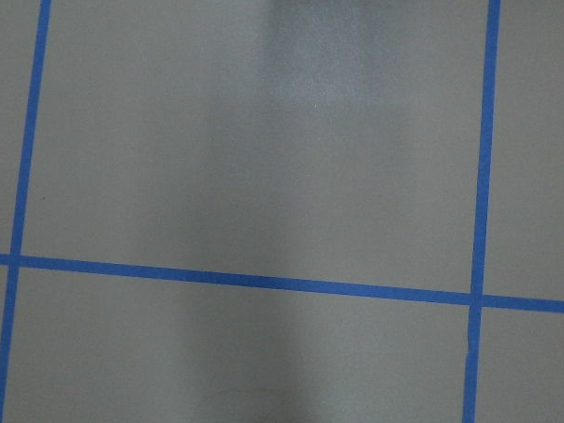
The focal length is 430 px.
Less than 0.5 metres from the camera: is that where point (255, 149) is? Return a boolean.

true

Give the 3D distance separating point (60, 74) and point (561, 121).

0.437 metres

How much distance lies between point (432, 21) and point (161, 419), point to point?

0.412 metres

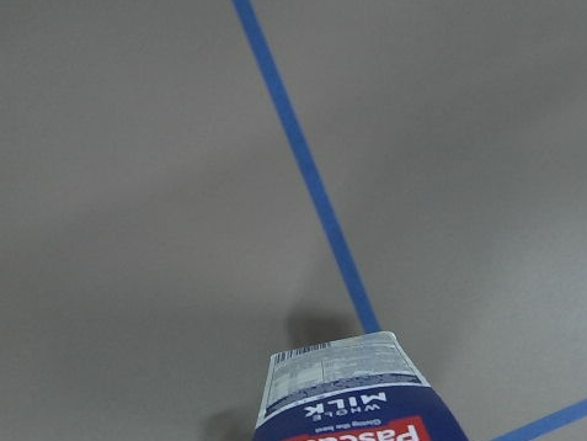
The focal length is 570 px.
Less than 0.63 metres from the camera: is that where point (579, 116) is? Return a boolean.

true

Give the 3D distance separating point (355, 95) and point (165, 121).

0.114 metres

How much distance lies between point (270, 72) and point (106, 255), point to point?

0.146 metres

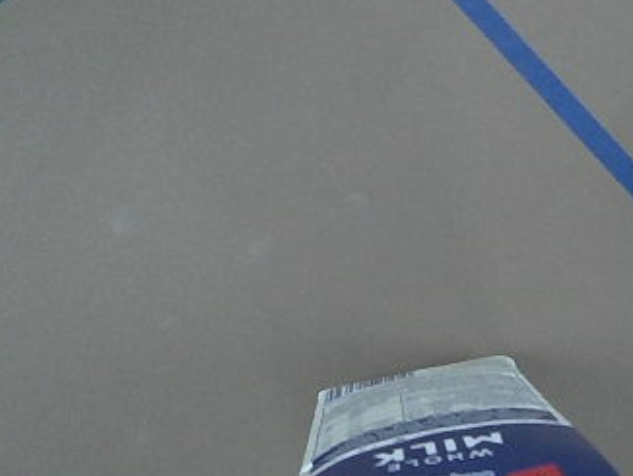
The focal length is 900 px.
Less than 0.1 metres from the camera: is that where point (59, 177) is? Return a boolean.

false

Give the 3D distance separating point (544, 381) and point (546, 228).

0.057 metres

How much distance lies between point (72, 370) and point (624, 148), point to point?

0.219 metres

